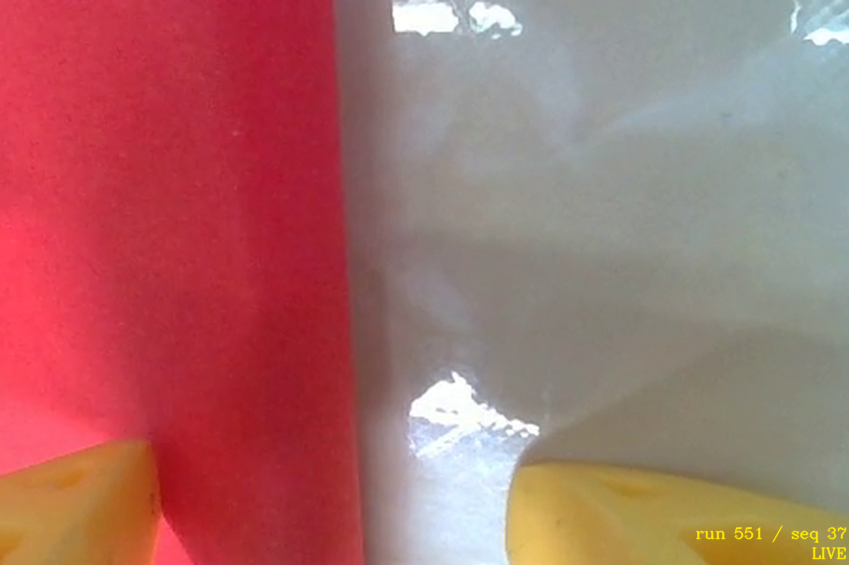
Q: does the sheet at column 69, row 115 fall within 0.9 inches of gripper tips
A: No
